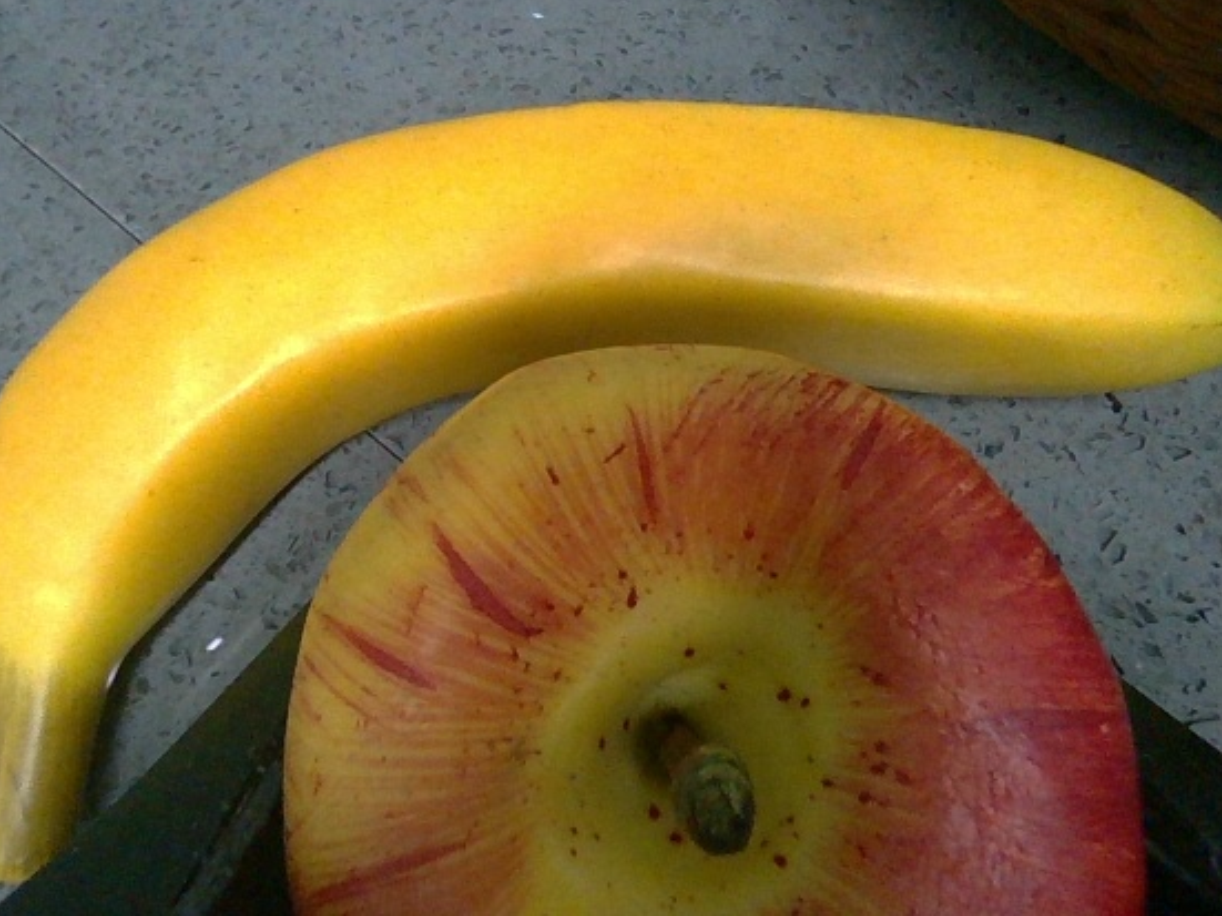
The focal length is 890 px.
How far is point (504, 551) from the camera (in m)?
0.063
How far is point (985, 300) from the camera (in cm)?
11.2
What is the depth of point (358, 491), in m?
0.145
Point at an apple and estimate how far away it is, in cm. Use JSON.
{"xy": [717, 626], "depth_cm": 6.4}
